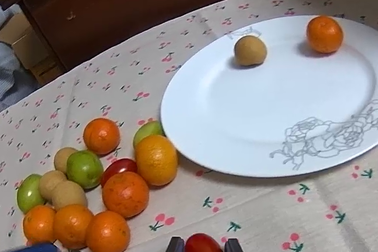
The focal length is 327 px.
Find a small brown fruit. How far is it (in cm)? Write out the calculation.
Position in the image: (249, 51)
Opposite edges: (233, 51), (267, 51)
Size in the image = 267 - 233 = 34 px
True size ≈ 3.0 cm
Distance from the camera = focal length * true size / size in the image = 327 * 3.0 / 34 = 28.9 cm
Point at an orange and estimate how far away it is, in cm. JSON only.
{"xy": [324, 35], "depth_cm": 24.5}
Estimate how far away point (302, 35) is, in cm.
28.7
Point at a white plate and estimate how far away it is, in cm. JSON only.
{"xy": [251, 103], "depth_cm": 25.1}
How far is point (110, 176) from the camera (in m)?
0.232
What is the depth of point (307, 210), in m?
0.177
